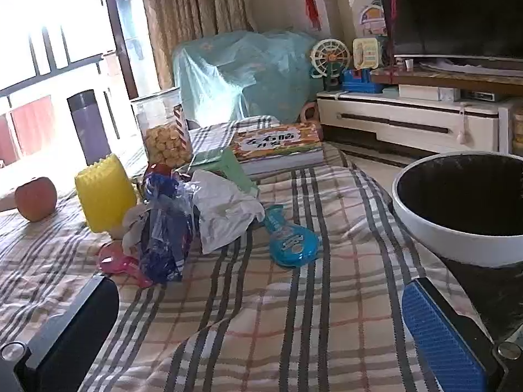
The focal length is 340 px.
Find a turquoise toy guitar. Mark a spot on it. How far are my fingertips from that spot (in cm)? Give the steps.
Where the fingertips would meet: pixel (261, 274), depth ≈ 12.9 cm
Turquoise toy guitar: pixel (292, 244), depth ≈ 31.5 cm
Forward = object depth - fingertip depth = 31.5 - 12.9 = 18.6 cm
Right of the fingertips ≈ 3.0 cm
Down from the fingertips ≈ 2.3 cm
Straight-line distance = √(forward² + right² + down²) = √(18.6² + 3.0² + 2.3²) = 19.0 cm
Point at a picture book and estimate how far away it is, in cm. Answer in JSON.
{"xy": [277, 142], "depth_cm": 57.7}
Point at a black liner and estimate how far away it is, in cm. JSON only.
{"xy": [483, 211], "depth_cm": 36.6}
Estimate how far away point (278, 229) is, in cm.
34.0
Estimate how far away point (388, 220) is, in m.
0.303
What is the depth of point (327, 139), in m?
2.151
